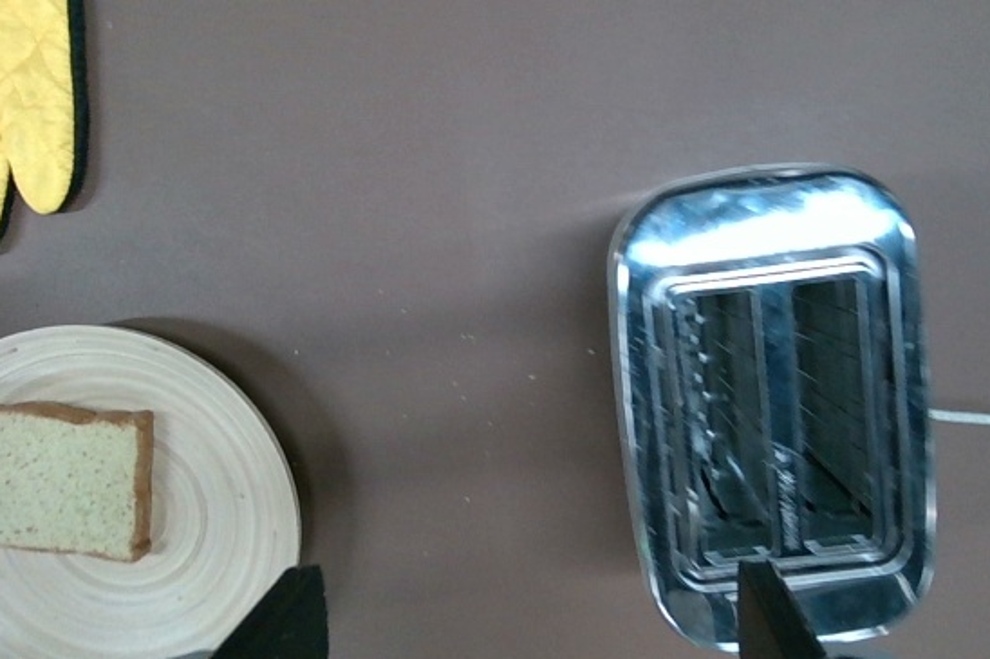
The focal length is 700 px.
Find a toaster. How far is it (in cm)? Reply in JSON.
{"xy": [774, 428], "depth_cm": 35.1}
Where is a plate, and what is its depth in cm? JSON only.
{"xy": [215, 555], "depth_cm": 53.6}
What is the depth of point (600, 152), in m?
0.511
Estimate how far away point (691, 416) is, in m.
0.354
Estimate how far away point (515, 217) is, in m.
0.518
